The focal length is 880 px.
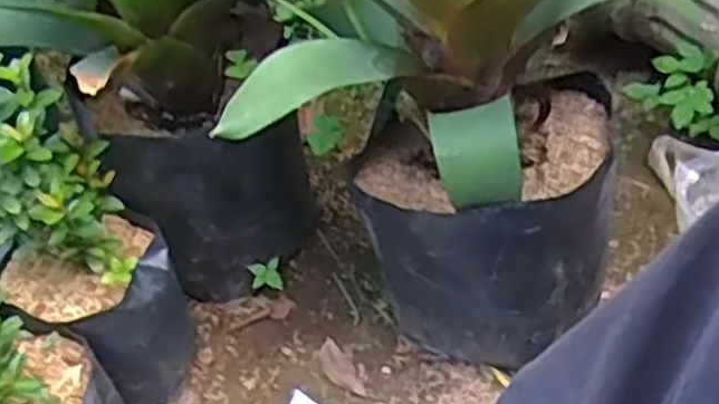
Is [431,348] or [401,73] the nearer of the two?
[401,73]

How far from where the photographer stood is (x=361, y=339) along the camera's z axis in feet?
2.962

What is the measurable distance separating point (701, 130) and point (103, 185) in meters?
0.650

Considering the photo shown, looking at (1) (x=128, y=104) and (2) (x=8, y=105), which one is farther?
(1) (x=128, y=104)

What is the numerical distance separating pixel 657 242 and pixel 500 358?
240mm

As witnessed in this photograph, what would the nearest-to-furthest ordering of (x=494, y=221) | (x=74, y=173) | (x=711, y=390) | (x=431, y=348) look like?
(x=711, y=390)
(x=494, y=221)
(x=74, y=173)
(x=431, y=348)

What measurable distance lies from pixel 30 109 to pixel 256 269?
0.292m

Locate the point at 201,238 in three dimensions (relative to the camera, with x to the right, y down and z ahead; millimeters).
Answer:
(-158, 36, 878)

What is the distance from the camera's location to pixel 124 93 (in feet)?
2.835

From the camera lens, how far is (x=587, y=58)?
1.141m

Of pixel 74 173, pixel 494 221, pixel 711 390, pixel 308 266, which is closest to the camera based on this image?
pixel 711 390

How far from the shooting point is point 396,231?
0.739m

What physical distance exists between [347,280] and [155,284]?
0.713 ft

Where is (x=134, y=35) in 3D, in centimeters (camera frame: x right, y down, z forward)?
(-20.1, -14.9, 79.2)

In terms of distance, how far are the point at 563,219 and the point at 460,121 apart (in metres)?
0.120

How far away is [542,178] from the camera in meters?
0.745

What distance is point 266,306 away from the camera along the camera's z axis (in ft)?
3.106

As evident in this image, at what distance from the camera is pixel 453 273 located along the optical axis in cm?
75.1

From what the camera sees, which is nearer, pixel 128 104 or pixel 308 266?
pixel 128 104

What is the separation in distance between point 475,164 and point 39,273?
0.427m

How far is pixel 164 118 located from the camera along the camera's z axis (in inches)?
34.33

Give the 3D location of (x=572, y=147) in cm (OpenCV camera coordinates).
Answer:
(18.0, -4.6, 74.5)

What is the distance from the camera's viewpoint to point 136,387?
815mm
